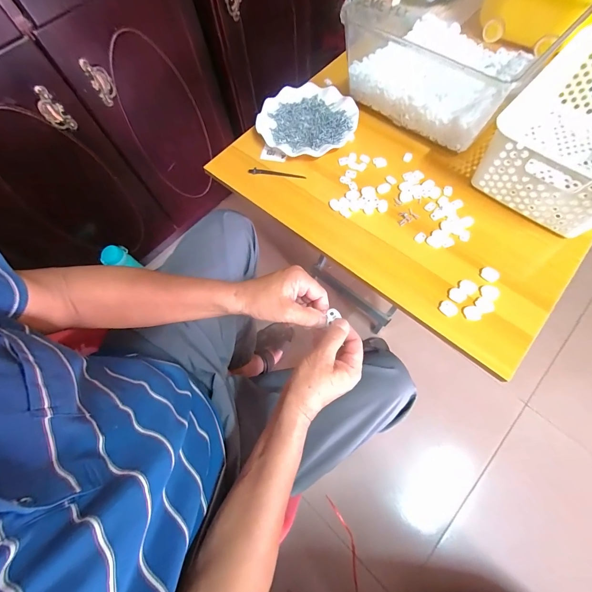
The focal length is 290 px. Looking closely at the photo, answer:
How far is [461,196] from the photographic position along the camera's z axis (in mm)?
485

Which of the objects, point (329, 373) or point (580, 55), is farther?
point (580, 55)

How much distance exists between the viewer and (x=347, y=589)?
685 millimetres

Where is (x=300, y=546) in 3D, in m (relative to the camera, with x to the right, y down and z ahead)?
(0.010, 0.626, 0.722)

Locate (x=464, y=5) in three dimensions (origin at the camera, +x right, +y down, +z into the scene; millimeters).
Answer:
(397, -683, 682)

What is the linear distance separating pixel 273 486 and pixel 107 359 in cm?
25.9

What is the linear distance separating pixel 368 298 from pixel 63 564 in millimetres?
877

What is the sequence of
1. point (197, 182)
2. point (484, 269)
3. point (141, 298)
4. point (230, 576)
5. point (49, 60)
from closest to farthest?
point (230, 576) → point (141, 298) → point (484, 269) → point (49, 60) → point (197, 182)

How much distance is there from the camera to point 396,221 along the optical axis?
0.479 metres

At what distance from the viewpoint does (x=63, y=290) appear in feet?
1.080

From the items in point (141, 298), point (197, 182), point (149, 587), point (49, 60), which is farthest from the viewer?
point (197, 182)

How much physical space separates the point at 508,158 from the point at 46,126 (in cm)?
83.6

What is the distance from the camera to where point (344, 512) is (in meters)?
0.785

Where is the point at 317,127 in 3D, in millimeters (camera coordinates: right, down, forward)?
(40, -317, 546)

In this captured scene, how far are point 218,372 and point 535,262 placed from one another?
0.512 metres

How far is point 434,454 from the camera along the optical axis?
0.816 metres

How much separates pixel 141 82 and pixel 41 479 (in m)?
0.798

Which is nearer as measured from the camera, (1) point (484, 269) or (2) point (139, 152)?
(1) point (484, 269)

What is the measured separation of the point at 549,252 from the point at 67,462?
2.063 feet

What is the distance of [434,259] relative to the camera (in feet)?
1.469

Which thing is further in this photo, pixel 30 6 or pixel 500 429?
pixel 500 429

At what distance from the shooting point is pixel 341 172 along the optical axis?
52.4 centimetres

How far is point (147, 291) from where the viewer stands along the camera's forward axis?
1.183 feet
